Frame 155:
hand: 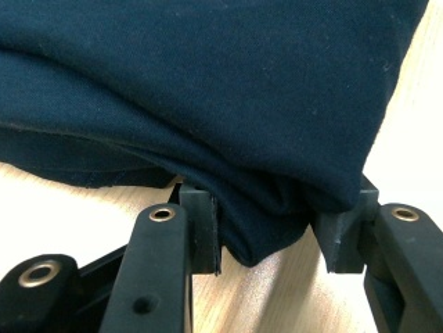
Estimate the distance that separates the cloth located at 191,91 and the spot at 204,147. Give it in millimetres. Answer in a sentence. As the crow flies, the cloth located at 191,91 to the spot at 204,147 is 14 mm.
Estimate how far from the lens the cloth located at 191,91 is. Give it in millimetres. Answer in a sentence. Along the camera's viewing axis, the cloth located at 191,91 is 70 mm out.
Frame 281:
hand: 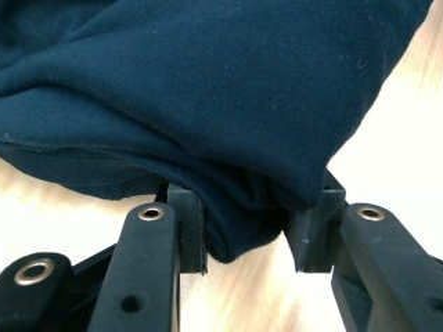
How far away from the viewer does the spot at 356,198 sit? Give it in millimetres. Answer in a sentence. The range from the camera to the spot at 356,198 is 141 mm.
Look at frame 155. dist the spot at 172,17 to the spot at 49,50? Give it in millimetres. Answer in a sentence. A string stretched from the spot at 172,17 to the spot at 49,50 would measure 35 mm.
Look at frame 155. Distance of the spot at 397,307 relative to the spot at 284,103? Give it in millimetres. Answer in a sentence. The estimated distance from the spot at 397,307 to the spot at 284,103 is 53 mm.
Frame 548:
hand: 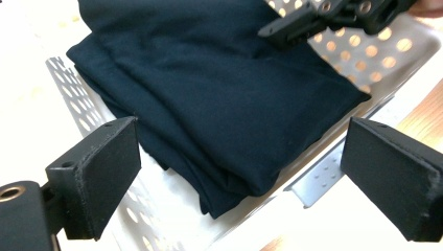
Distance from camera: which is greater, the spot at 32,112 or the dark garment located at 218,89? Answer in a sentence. Checking the spot at 32,112 against the dark garment located at 218,89, the farther from the camera turns out to be the spot at 32,112.
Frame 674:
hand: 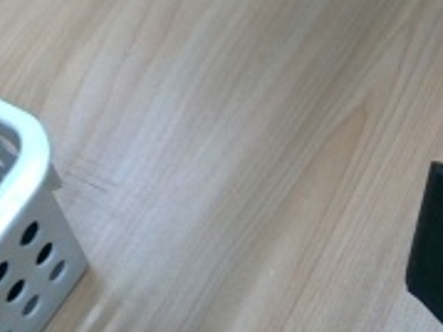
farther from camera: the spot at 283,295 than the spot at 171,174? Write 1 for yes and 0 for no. 0
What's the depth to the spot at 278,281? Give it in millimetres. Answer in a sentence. Seen from the camera, the spot at 278,281 lies at a depth of 202 mm.
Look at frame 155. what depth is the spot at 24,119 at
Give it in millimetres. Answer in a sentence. The z-distance from the camera to the spot at 24,119 is 82 mm.
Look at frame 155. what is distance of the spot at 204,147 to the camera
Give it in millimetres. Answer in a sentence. The z-distance from the camera to the spot at 204,147 is 76 mm.
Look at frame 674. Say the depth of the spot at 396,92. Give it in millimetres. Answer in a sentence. The spot at 396,92 has a depth from the camera of 244 mm.
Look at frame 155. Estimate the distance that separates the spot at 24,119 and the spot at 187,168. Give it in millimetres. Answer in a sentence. Between the spot at 24,119 and the spot at 187,168, the distance is 44 mm.
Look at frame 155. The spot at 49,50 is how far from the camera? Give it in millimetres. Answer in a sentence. The camera's distance to the spot at 49,50 comes out to 81 mm.
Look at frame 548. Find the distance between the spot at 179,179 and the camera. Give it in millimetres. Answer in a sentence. The distance between the lens and the spot at 179,179 is 180 mm.
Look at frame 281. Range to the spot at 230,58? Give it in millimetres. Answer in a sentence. Looking through the camera, the spot at 230,58 is about 72 mm away.
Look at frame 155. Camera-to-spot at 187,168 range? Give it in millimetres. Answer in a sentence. The spot at 187,168 is at a depth of 80 mm.
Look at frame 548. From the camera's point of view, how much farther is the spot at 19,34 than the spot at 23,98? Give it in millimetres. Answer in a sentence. Behind the spot at 23,98, at a greater camera distance, sits the spot at 19,34, by 45 mm.
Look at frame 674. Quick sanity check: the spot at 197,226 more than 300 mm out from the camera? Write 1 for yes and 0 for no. 0
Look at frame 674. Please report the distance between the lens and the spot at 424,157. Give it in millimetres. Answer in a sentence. The photo places the spot at 424,157 at a depth of 226 mm.
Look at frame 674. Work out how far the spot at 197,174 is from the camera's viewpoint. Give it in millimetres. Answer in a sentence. The spot at 197,174 has a depth from the camera of 228 mm.
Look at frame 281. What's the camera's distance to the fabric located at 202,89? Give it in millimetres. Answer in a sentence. From the lens, the fabric located at 202,89 is about 71 mm away.
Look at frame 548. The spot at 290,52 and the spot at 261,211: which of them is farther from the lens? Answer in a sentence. Of the spot at 290,52 and the spot at 261,211, the camera is farther from the spot at 290,52.
